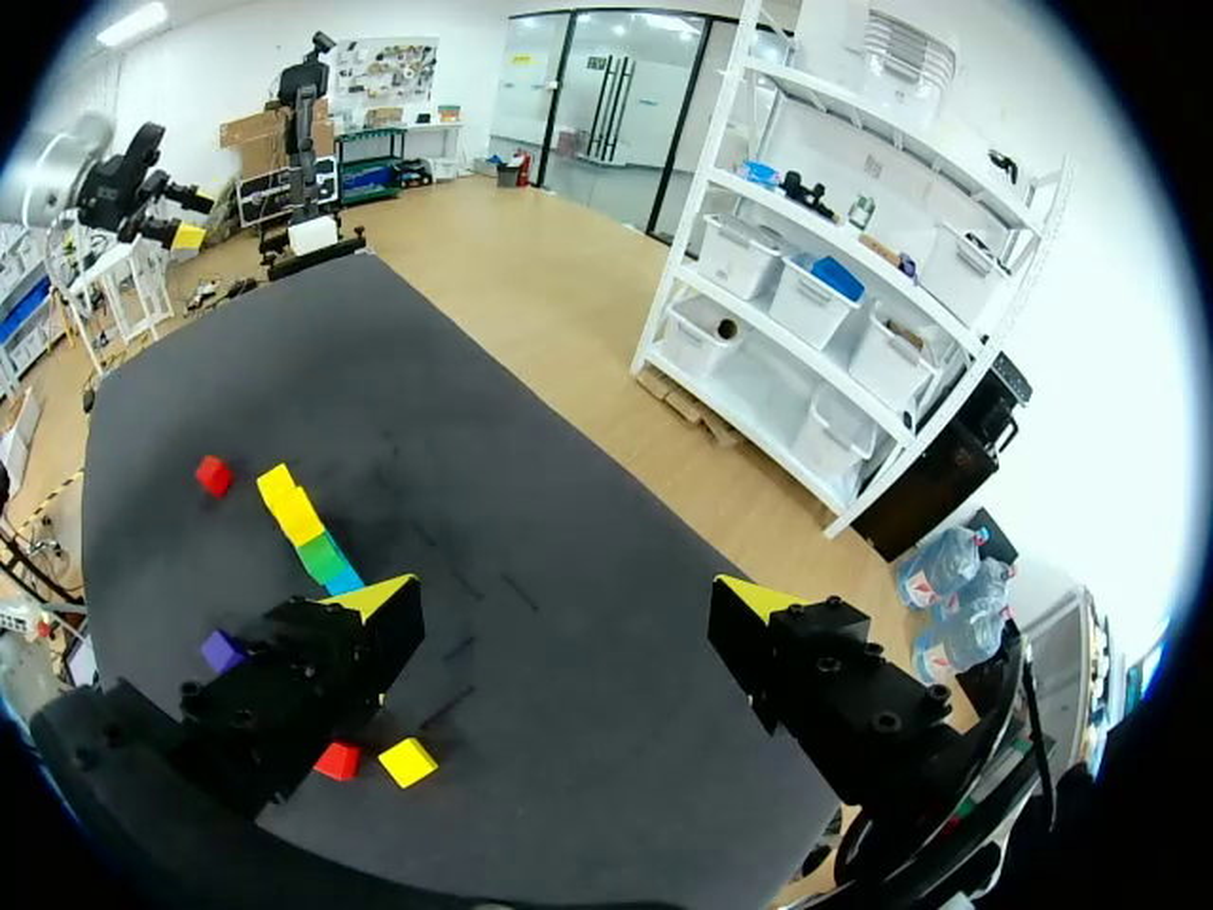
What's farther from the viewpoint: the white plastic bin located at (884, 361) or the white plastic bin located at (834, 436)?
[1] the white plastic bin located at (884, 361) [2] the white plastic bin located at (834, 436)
2
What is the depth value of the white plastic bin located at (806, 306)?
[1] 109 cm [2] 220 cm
1
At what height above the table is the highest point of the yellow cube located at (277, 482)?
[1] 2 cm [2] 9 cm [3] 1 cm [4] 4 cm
2
